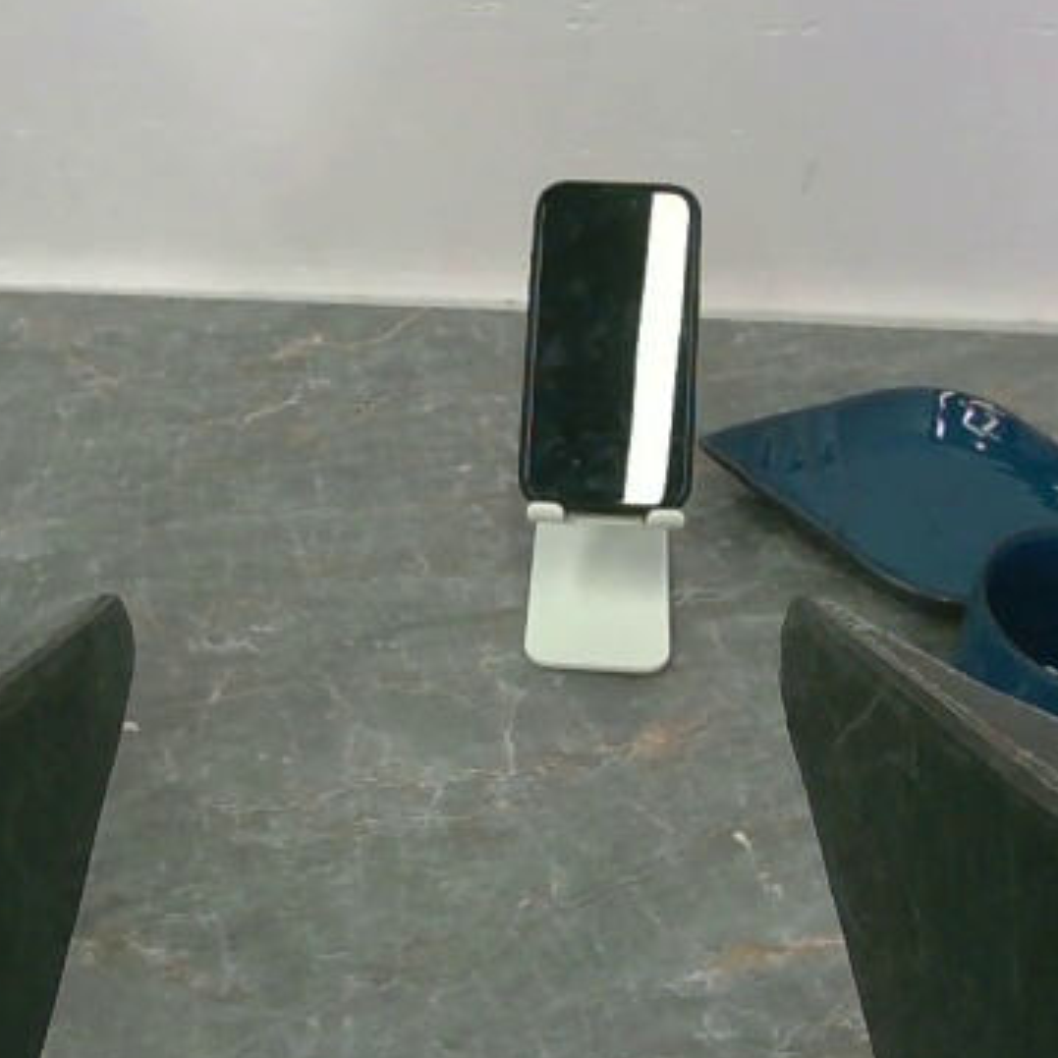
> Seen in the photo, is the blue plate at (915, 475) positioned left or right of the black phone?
Right.
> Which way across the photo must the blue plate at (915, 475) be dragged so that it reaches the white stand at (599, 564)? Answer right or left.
Left.
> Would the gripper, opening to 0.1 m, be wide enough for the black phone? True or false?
True.
